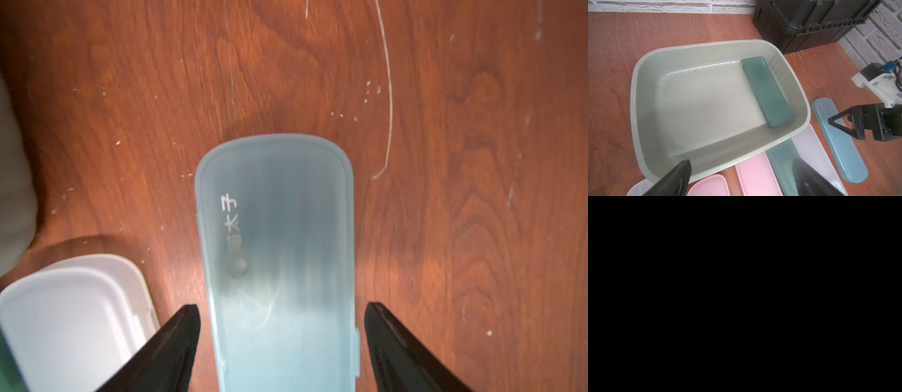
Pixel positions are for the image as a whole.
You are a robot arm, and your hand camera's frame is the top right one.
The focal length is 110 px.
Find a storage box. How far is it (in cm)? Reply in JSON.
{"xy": [633, 95], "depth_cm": 19.4}
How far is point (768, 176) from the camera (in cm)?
24.4
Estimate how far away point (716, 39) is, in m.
0.37
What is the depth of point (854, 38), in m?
0.50
